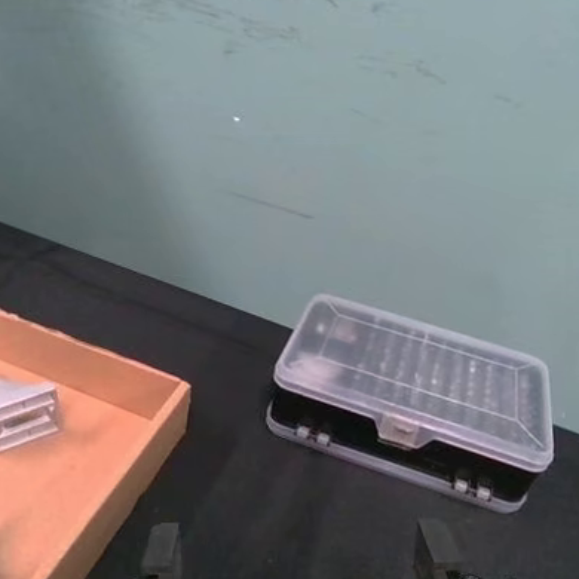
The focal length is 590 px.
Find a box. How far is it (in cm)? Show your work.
Pixel: (425, 404)
Edge pixels: (280, 357), (553, 445)
Apparent span = √((553 - 280)² + (445 - 357)²) = 287 px
Physical span ≈ 15.4 cm
Distance from the camera = focal length × physical span / apparent span = 590 × 15.4 / 287 = 31.7 cm
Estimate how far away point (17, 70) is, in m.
0.754
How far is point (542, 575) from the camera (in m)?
0.304
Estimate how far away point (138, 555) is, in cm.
28.6
